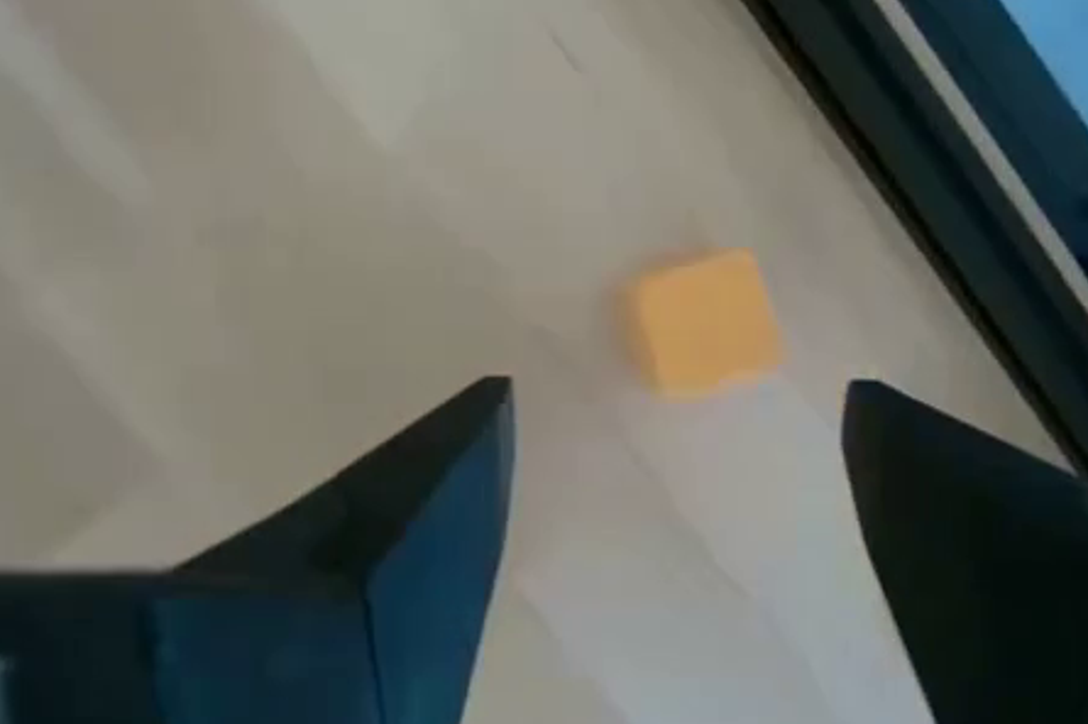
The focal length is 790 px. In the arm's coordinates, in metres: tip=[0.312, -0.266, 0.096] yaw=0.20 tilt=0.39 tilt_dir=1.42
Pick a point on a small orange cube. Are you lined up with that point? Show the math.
Small orange cube: pixel (700, 321)
Where the gripper would land: (586, 366)
Offset right in the picture ≈ 0.024 m
Offset up in the picture ≈ 0.012 m
Picture right, in the arm's axes = (cos(yaw), sin(yaw)) = (cos(0.20), sin(0.20)) = (0.980, 0.199)
Picture up, in the arm's axes = (-sin(yaw), cos(yaw)) = (-0.199, 0.980)
Move = offset right · picture right + offset up · picture up = 0.024 · (0.980, 0.199) + 0.012 · (-0.199, 0.980) = (0.021, 0.017) m
Target = tip + move = (0.312, -0.266) + (0.021, 0.017) = (0.333, -0.249) m
Length of the move = √(0.021² + 0.017²) = 0.027 m
Lined up (within 0.02 m)? 0.027 ≥ 0.02, so no
